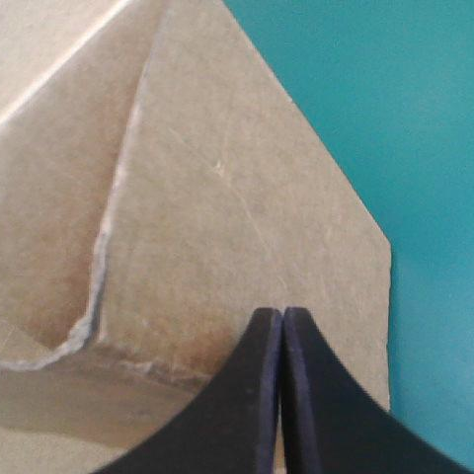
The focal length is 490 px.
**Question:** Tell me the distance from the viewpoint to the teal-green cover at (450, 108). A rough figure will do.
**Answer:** 27 centimetres

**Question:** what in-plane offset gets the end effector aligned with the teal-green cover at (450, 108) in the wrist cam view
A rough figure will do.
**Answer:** Right: 10 centimetres, then up: 3 centimetres

